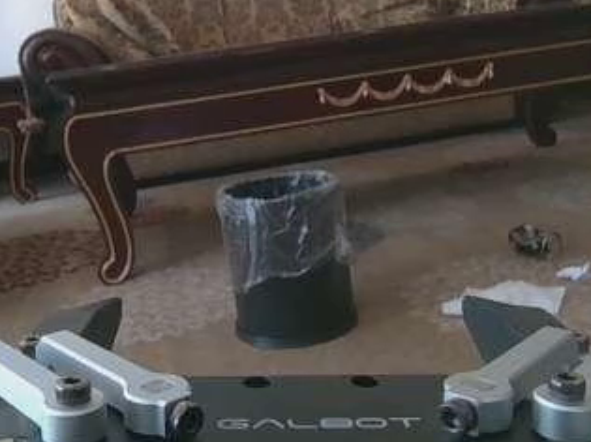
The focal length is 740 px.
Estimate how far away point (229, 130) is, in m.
1.71
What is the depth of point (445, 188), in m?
2.23
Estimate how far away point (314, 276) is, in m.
1.24
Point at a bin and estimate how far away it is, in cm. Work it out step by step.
Pixel: (287, 255)
Edge pixels: (229, 268), (350, 250)
Apparent size = sqrt((350 - 229)^2 + (268 - 250)^2) = 122 px
Actual size ≈ 20.8 cm
Depth = focal length * actual size / apparent size = 740 * 20.8 / 122 = 126.2 cm
